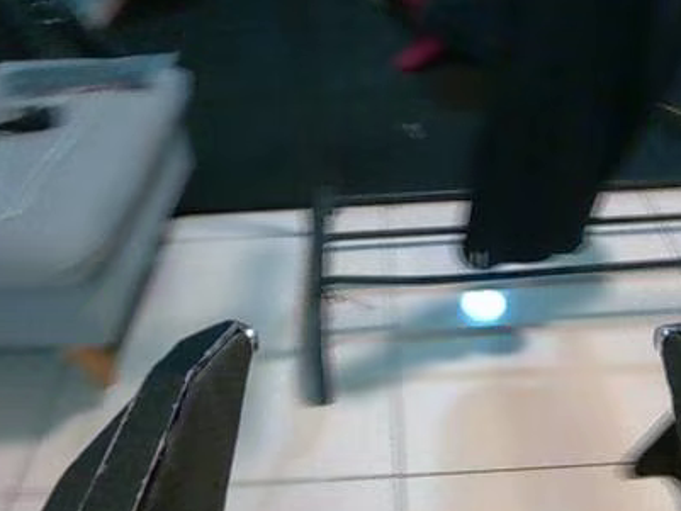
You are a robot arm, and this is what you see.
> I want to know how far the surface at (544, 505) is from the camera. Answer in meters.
Close to 0.909 meters.
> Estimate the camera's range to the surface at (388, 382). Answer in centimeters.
I'd estimate 108.1 centimeters.
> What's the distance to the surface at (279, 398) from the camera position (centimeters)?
About 105.6 centimeters.
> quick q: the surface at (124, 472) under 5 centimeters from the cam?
no
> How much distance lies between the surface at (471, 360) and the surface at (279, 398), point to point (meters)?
It comes to 0.311 meters.
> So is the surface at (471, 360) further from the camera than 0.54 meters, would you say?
yes
